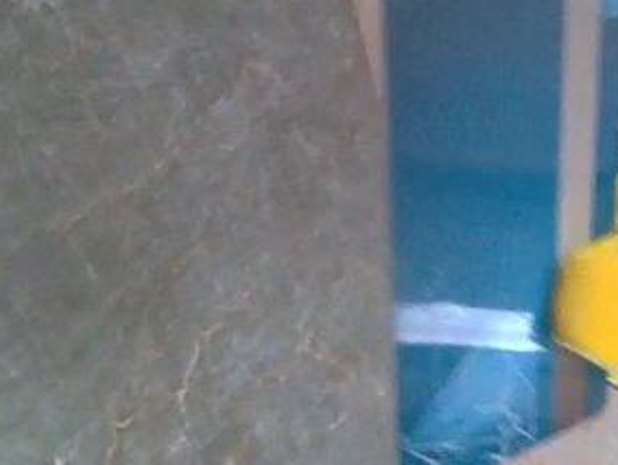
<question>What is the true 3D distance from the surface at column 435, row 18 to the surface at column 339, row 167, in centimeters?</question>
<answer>They're about 51.3 centimeters apart.</answer>
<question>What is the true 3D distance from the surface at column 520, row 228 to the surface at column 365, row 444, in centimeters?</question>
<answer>They're about 47.0 centimeters apart.</answer>
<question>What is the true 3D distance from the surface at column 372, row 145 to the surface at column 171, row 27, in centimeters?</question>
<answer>They're about 24.0 centimeters apart.</answer>
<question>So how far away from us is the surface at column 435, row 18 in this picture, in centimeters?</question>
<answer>It's roughly 12.9 centimeters from the lens.</answer>
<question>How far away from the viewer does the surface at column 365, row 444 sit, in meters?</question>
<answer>Approximately 0.587 meters.</answer>
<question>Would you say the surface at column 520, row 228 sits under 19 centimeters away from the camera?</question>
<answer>yep</answer>
